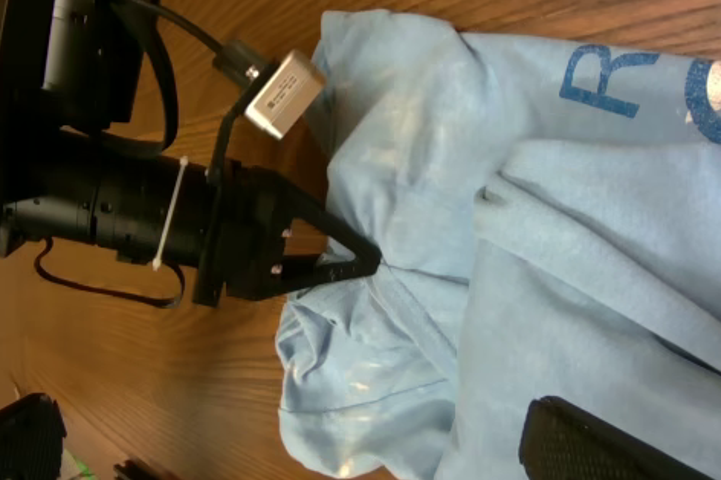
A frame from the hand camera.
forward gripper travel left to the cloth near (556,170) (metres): 0.124
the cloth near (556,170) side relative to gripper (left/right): right
